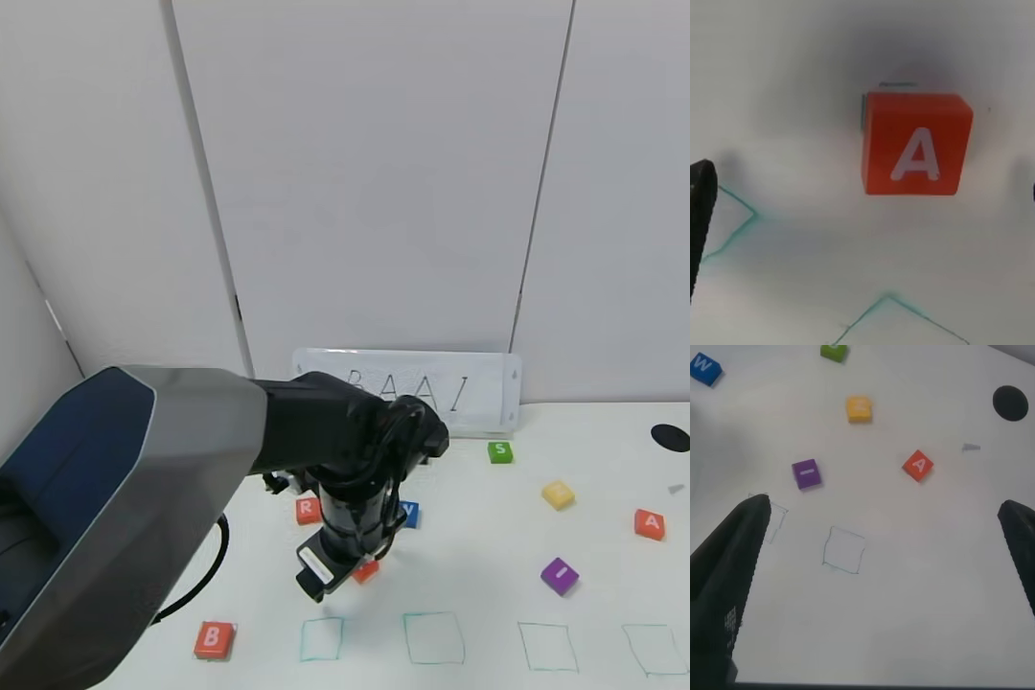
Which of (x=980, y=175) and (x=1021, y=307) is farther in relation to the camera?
(x=1021, y=307)

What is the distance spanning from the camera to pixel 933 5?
0.408ft

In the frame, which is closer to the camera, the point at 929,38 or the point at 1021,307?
the point at 929,38

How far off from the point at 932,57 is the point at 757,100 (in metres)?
0.055

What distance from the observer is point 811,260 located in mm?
164

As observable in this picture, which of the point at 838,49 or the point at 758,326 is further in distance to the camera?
the point at 758,326

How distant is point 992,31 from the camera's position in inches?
5.11

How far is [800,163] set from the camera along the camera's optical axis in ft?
0.470

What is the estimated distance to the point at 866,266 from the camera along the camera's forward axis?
0.169 metres

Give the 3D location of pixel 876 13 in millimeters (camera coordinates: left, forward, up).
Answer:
(-4, 123, 45)

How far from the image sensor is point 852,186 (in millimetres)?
150

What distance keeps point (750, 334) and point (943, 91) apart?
0.427ft

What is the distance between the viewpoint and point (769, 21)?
0.396 ft

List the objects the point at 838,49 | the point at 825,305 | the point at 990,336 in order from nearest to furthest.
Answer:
the point at 838,49, the point at 825,305, the point at 990,336

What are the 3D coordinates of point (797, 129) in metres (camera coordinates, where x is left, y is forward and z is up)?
(0.021, 0.137, 0.014)

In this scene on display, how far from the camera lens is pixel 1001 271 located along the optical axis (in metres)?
0.178

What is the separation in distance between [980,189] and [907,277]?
4.8 centimetres

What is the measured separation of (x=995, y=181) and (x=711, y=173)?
98 mm

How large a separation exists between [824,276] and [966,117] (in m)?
0.085

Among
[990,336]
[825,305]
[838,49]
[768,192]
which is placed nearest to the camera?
[838,49]

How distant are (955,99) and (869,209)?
0.050m

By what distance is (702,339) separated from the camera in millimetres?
178

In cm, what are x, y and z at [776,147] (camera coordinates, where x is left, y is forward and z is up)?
(2.9, 14.0, 0.8)
